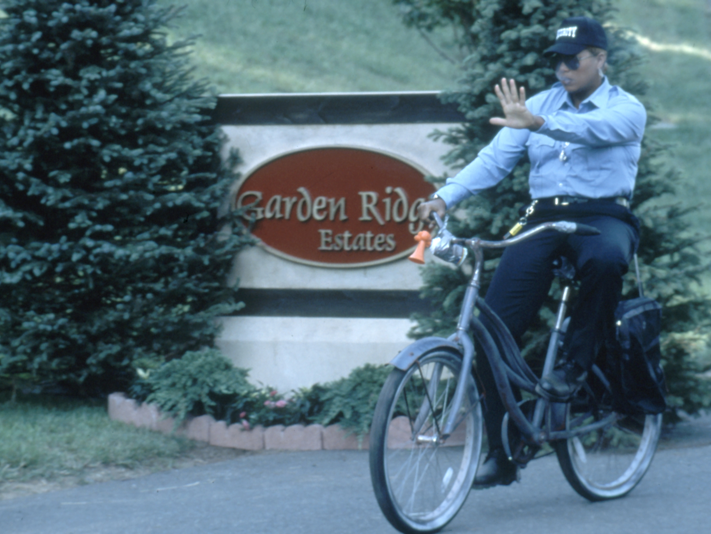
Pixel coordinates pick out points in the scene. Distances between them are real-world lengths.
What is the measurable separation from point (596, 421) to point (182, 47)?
465 cm

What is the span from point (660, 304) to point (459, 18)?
16.3 metres

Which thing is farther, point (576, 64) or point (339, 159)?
point (339, 159)

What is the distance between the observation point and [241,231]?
13.2m

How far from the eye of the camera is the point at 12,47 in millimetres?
11431

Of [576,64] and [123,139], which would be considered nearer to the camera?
[576,64]

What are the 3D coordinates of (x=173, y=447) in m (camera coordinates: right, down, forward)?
(-0.99, 0.98, 10.63)

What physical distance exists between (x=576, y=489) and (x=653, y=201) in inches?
793

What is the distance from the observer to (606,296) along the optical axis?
317 inches

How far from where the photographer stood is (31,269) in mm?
11391

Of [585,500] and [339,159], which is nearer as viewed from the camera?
[585,500]

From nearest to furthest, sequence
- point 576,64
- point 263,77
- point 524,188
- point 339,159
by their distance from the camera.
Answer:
point 576,64, point 524,188, point 339,159, point 263,77

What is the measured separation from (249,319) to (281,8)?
53716mm

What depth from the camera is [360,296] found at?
517 inches

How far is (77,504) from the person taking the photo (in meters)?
8.81

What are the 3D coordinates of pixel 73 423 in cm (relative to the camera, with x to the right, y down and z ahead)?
(-161, 89, 1119)

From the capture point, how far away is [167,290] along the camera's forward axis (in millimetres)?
12143

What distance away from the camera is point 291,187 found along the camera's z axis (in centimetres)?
1323

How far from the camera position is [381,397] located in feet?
23.1

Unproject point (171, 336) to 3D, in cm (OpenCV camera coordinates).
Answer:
(-117, 44, 1245)

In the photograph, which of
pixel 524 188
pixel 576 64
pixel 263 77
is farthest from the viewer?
pixel 263 77

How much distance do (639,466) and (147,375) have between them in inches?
150

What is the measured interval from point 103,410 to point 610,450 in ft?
12.7
